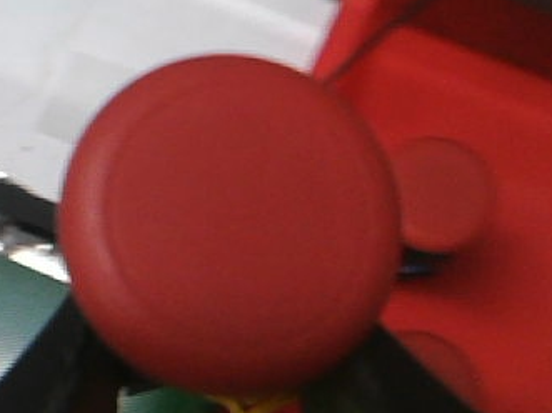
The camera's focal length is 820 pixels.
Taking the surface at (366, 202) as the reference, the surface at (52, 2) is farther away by 10.3 inches.
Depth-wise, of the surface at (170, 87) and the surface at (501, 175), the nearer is the surface at (170, 87).
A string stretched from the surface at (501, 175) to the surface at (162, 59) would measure 5.9 inches.
